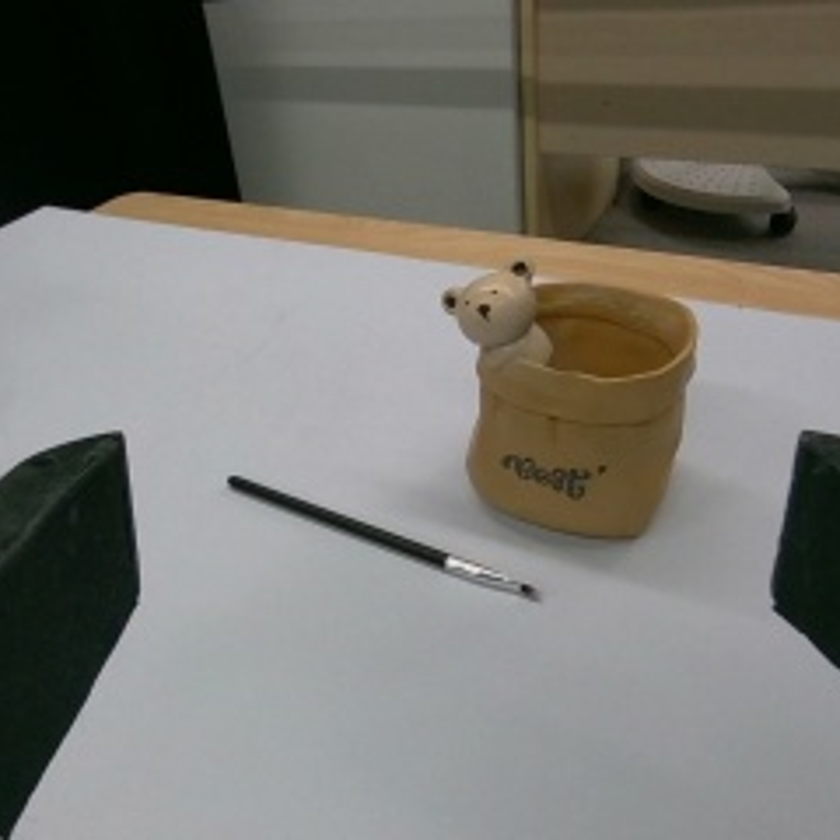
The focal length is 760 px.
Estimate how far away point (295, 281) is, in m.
0.513
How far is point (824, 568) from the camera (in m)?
0.089
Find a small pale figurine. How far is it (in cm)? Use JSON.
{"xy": [495, 306], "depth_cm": 25.4}
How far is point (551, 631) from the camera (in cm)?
26.3
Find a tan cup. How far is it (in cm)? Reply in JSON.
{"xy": [575, 435], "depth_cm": 26.4}
